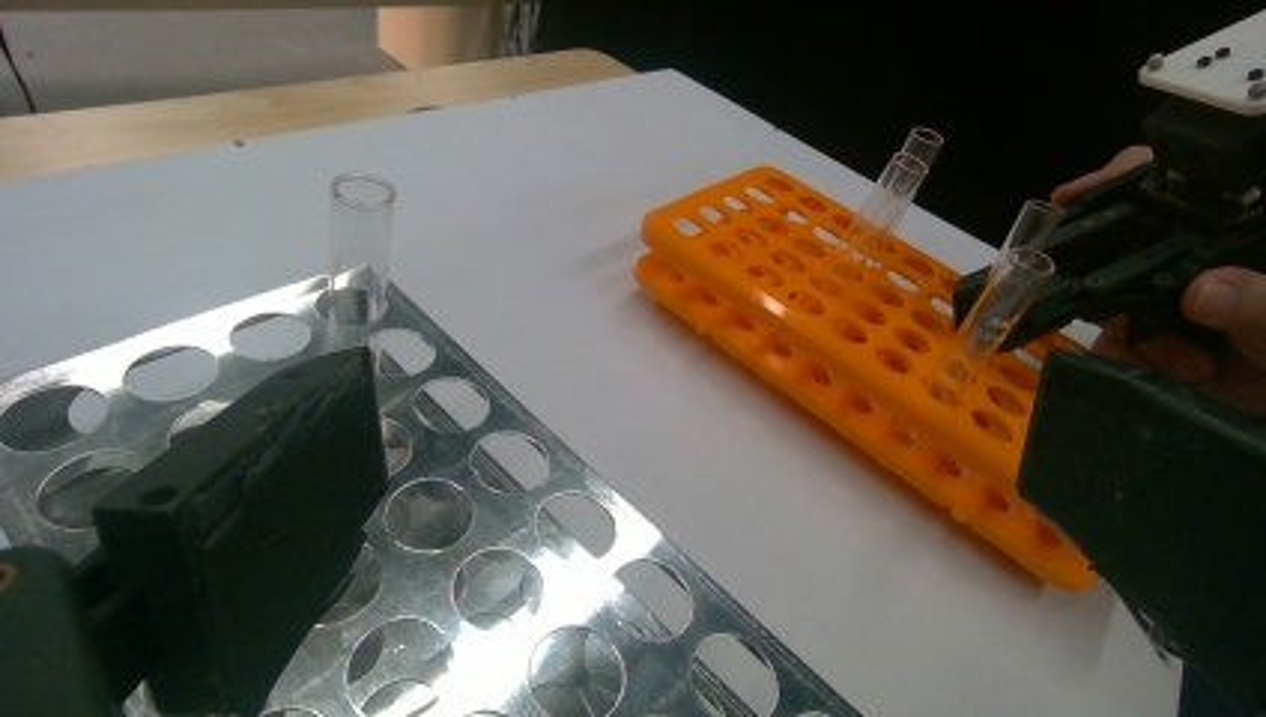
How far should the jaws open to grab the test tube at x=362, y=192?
Best guess: 14 mm.
